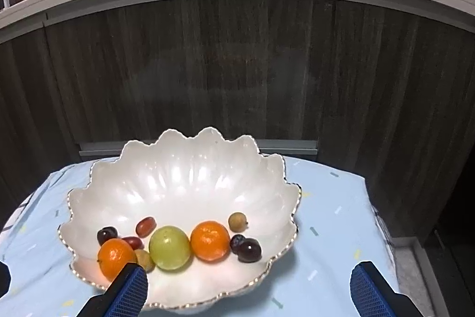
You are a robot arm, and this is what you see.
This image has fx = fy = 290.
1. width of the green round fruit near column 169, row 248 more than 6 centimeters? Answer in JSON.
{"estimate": false}
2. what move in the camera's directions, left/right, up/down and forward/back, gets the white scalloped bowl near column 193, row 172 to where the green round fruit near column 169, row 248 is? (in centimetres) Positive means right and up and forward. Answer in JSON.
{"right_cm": -0.2, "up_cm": -8.7, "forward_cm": -12.8}
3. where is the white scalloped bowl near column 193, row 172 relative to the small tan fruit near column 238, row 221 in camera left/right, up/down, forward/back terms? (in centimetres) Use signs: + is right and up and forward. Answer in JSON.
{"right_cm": -7.0, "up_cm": 6.4, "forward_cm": 7.3}
